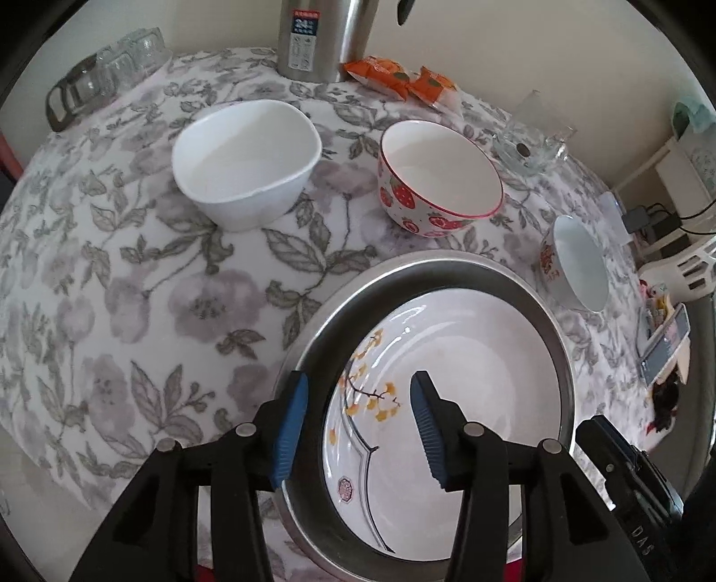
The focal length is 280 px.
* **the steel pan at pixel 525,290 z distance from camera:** 17.5 cm
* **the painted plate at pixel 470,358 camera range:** 17.4 cm
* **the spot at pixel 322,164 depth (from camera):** 23.8 cm
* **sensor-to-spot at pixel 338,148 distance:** 24.8 cm
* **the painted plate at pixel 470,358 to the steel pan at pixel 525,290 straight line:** 6.7 cm
